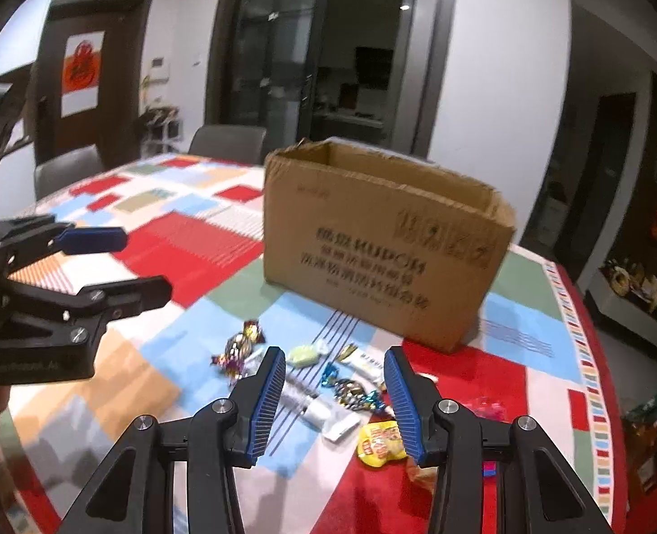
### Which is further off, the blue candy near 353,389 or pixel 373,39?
It's pixel 373,39.

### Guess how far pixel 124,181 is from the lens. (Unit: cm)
63.9 cm or so.

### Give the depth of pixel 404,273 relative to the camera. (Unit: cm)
Looks like 23.7 cm.

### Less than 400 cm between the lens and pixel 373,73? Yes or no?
Yes.

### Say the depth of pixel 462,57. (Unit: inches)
Maybe 35.5 in.

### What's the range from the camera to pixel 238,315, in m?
Looks like 0.276 m.

